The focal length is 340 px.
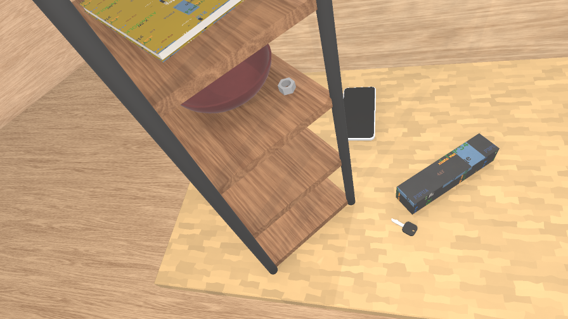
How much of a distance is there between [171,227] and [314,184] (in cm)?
115.3

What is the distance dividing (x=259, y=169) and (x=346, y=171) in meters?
0.138

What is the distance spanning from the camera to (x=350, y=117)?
74.9 centimetres

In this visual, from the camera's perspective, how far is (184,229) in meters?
0.691

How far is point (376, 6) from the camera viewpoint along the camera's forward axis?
1.006m

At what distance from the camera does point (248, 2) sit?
1.075ft

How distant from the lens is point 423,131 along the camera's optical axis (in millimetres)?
696

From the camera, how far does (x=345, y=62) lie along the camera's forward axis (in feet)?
3.934

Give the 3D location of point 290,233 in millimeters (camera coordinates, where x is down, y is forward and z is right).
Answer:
(134, 621, 11)

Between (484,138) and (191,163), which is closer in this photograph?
(191,163)

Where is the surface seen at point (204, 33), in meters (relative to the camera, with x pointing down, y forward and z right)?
(-0.116, 0.314, -0.073)

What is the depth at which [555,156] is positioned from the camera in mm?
607

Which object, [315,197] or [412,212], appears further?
[315,197]

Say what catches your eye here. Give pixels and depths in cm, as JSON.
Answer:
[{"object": "nut", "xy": [285, 83], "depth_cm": 44.4}, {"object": "phone", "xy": [360, 112], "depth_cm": 74.9}, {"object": "box", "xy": [445, 173], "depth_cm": 59.1}, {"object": "key", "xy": [407, 227], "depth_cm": 59.1}]

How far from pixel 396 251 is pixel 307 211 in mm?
169

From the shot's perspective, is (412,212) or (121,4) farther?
(412,212)

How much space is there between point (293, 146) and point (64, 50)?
2.406m

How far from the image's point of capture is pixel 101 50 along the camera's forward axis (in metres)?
0.218
